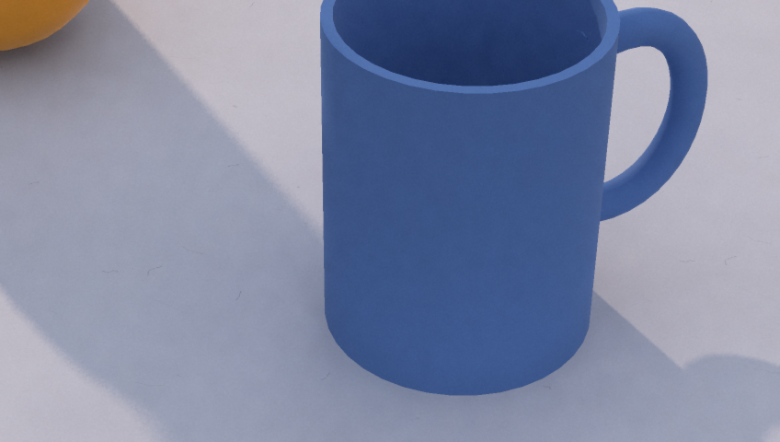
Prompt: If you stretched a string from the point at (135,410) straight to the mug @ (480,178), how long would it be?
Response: 10.7 centimetres

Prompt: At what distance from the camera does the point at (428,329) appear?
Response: 42.4 centimetres

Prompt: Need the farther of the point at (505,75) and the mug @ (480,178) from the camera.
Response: the point at (505,75)

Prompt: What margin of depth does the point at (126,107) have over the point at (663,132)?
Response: 8.0 centimetres

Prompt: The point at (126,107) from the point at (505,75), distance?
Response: 14.2 centimetres

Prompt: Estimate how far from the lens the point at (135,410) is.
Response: 43.0 centimetres

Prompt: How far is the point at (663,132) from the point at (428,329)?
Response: 9.0 centimetres

